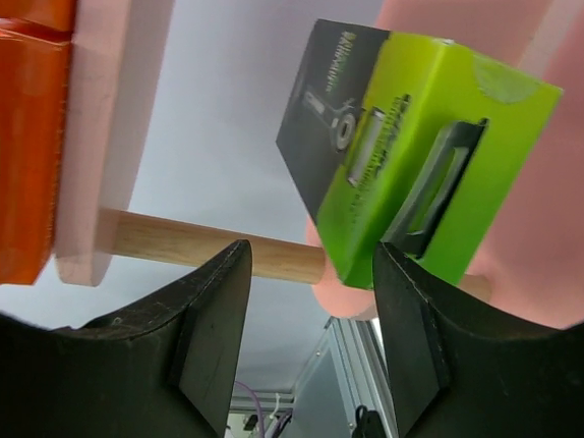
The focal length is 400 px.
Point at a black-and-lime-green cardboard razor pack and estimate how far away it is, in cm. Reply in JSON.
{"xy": [408, 134], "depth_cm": 14.1}
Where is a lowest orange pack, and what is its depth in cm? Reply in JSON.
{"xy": [27, 55], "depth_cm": 12.6}
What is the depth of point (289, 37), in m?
0.435
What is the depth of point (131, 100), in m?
0.193
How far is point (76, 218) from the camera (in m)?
0.168
